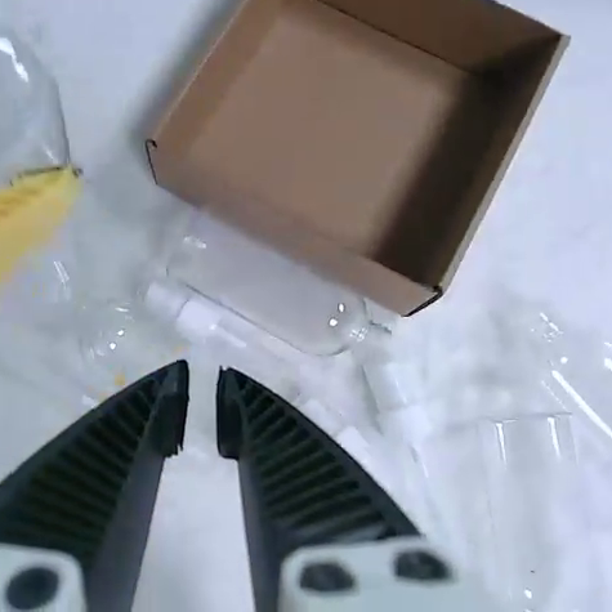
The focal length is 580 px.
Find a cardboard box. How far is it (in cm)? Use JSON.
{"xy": [348, 128], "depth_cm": 33.7}
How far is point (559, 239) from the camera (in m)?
0.328
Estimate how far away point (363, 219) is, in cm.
32.5
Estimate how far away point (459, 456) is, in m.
0.303
